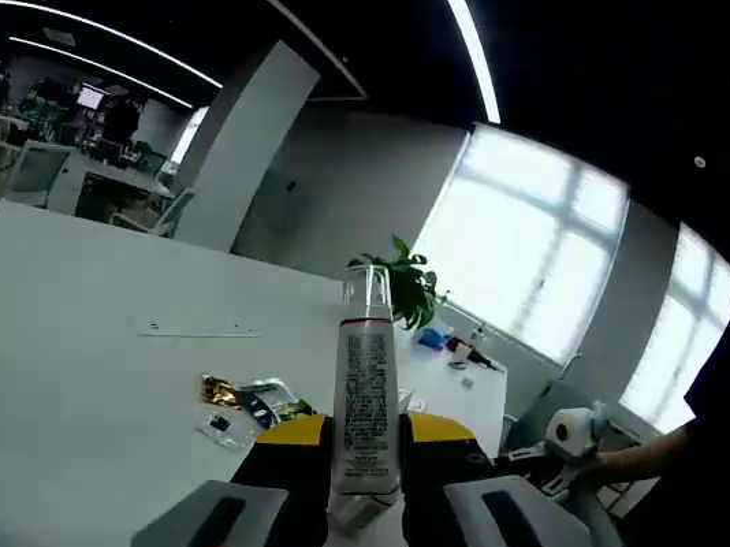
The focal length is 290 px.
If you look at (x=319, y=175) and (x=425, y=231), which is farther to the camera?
(x=319, y=175)

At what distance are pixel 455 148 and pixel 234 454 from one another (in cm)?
300.2

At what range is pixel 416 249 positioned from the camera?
270.0 cm

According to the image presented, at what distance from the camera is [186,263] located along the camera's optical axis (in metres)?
0.767

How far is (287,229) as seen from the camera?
11.298ft

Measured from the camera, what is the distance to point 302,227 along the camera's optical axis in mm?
3342

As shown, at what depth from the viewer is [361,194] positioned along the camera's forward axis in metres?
3.048

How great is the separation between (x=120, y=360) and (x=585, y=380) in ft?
8.914

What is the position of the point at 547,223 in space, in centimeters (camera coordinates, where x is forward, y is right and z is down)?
(216.9, 162.1, -45.0)

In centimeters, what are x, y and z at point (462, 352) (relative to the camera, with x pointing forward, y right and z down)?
(124.7, 45.4, 35.8)

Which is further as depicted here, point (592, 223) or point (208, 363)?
point (592, 223)

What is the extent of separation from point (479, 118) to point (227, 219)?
2885mm

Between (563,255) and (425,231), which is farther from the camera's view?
(425,231)

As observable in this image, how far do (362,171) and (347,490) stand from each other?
3.240 m

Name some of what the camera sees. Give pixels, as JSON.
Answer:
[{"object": "slim clear-capped bottle", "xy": [365, 399]}]

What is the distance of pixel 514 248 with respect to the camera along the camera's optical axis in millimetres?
2293

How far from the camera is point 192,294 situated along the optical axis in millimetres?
600

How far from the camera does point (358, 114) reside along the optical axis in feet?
10.792
